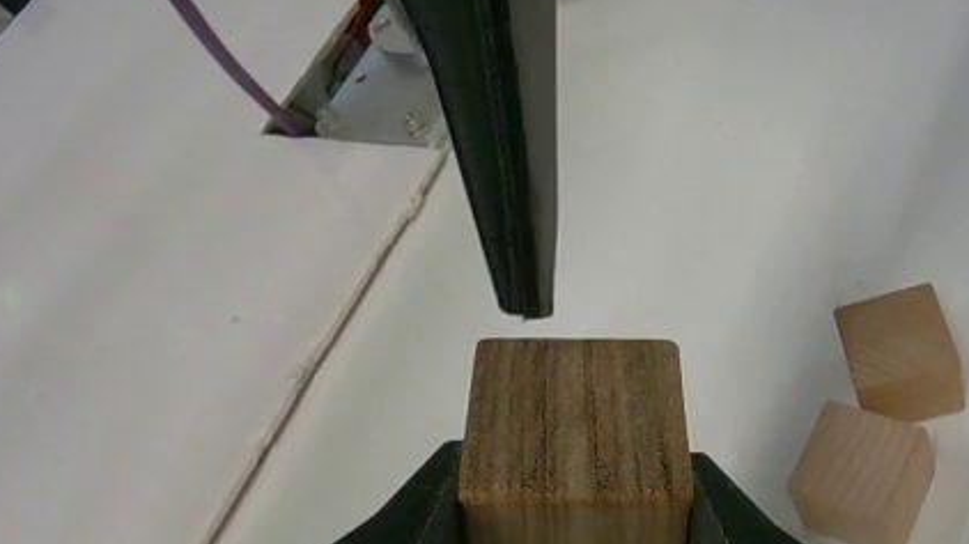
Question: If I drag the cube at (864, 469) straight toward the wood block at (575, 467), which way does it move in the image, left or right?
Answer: left

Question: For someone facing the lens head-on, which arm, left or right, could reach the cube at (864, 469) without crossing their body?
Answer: left

